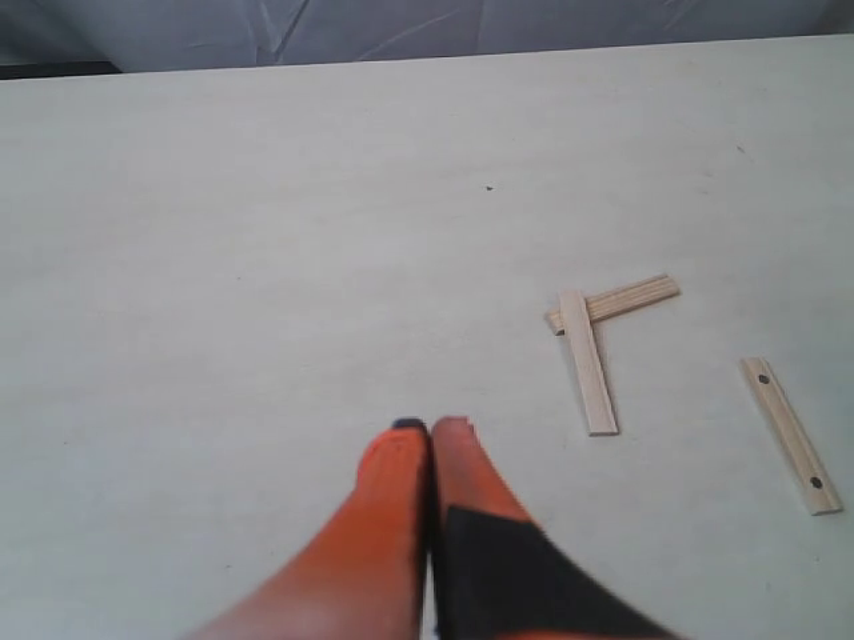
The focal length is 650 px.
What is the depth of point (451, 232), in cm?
52.9
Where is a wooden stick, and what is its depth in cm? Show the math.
Location: (819, 494)
Opposite edges: (754, 358), (827, 512)
Span in the image = sqrt((827 - 754)^2 + (512 - 358)^2) = 170 px
Actual span: about 11.1 cm
Depth = focal length * actual span / span in the image = 650 * 11.1 / 170 = 42.4 cm
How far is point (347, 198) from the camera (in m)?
0.542
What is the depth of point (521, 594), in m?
0.067
